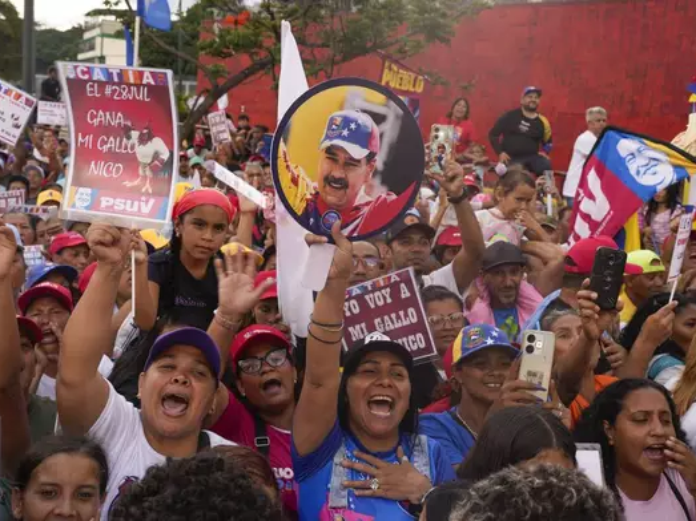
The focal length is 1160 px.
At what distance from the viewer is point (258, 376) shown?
4.89m

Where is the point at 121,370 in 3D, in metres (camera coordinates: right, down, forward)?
(-0.97, 0.47, 4.99)

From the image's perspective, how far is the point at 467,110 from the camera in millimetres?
15011

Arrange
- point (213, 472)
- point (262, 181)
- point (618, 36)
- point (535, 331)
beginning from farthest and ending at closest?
point (618, 36), point (262, 181), point (535, 331), point (213, 472)

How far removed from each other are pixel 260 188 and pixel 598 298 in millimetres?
6714

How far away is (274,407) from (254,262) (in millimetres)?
630

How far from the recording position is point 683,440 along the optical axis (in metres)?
4.64

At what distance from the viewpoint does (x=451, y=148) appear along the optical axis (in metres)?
7.31

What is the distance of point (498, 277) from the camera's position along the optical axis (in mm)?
6579

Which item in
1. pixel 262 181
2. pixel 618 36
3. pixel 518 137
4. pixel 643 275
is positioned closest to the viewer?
pixel 643 275

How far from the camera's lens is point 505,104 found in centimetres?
1996

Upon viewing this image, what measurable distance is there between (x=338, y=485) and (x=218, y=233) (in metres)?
1.78

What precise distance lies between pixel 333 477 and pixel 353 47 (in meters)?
14.9

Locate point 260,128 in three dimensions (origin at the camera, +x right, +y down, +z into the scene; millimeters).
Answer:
(-1407, -2122, 18575)

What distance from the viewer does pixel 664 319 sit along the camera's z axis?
5.24m

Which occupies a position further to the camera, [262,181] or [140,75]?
[262,181]

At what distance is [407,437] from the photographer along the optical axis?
440cm

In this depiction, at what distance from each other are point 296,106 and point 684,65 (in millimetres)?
13831

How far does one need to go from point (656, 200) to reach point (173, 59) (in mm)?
25490

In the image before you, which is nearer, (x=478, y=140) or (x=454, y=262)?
(x=454, y=262)

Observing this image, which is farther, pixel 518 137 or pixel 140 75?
pixel 518 137

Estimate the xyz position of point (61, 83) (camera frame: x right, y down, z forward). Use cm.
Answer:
(-124, -77, 503)

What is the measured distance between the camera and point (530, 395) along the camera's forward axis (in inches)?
171
